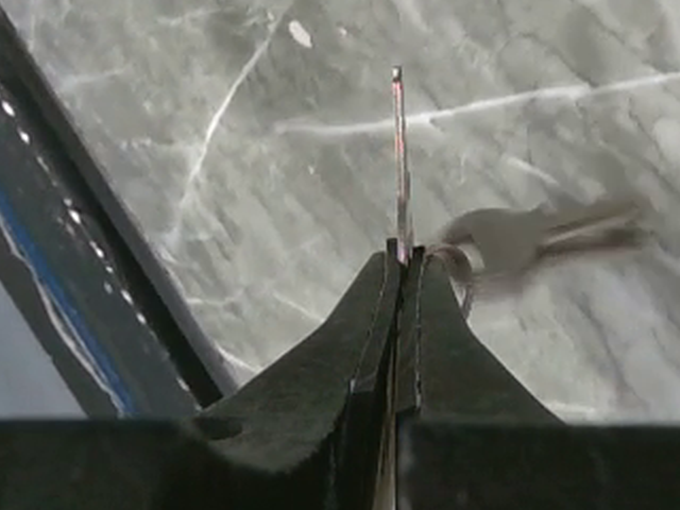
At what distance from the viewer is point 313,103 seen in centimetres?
21.2

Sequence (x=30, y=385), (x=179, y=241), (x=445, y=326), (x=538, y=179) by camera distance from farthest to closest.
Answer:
(x=30, y=385) → (x=179, y=241) → (x=538, y=179) → (x=445, y=326)

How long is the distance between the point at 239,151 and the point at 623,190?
0.123m

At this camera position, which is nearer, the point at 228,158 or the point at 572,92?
the point at 572,92

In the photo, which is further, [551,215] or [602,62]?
[551,215]

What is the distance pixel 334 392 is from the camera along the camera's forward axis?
8.8 centimetres

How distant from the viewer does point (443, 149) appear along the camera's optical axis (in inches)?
7.38

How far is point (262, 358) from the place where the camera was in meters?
0.293

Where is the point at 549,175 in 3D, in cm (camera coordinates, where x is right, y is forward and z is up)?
(4.3, 16.9, 1.6)

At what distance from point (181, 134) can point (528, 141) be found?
0.131 m

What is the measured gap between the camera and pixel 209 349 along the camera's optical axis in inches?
12.56

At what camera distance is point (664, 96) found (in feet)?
0.466

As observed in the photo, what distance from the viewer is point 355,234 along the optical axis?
22.4 cm

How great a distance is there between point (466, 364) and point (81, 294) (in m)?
0.309

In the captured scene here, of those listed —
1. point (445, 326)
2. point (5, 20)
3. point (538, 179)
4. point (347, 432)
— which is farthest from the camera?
point (5, 20)

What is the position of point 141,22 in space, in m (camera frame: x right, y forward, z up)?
(-0.059, 0.252, 0.070)

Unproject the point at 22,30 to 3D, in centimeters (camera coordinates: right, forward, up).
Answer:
(-11.5, 31.1, 8.2)

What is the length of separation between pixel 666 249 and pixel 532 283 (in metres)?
0.036

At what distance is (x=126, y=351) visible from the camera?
0.371 meters

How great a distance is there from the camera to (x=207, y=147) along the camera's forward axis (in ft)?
0.846

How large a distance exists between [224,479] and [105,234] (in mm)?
312

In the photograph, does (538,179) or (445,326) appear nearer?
(445,326)

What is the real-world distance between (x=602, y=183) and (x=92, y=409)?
0.326 metres
